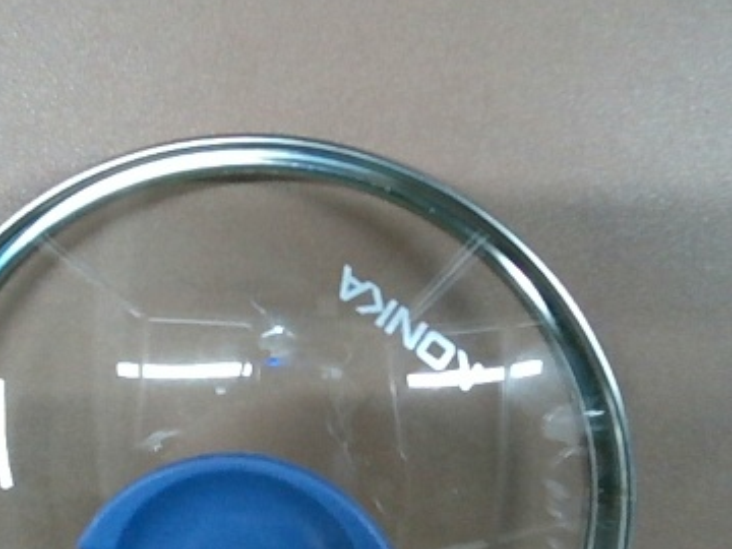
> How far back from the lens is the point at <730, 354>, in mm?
I'd say 211 millimeters.
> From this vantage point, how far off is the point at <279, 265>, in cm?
Roughly 19 centimeters from the viewpoint.
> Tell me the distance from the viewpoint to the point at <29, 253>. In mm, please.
It's roughly 181 millimeters from the lens.
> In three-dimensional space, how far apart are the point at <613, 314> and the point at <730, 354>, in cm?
Around 3 centimeters.
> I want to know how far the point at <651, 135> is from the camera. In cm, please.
Close to 20 centimeters.
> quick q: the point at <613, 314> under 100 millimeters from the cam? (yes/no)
no
